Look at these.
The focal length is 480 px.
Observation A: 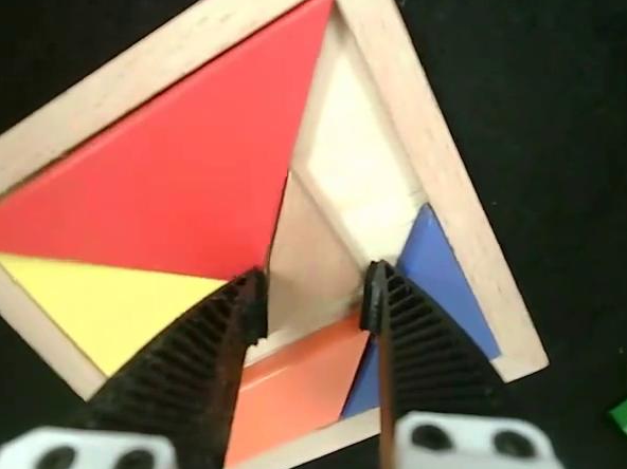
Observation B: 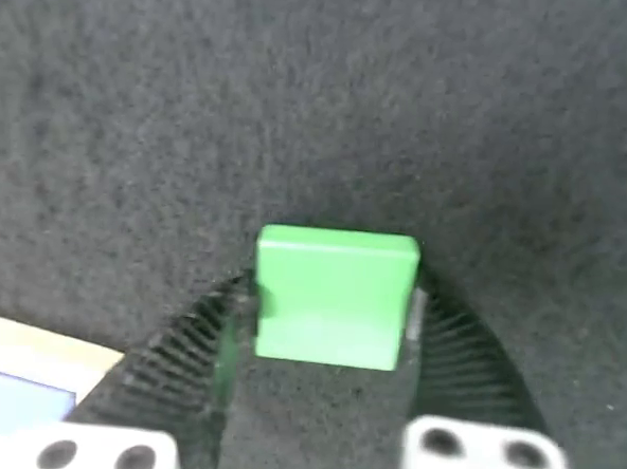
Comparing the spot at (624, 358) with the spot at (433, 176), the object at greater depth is the spot at (624, 358).
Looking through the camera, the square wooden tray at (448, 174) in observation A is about 11.7 cm away.
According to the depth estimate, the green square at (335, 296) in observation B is 11.4 cm from the camera.
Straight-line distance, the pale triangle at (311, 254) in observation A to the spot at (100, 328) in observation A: 6.2 cm.
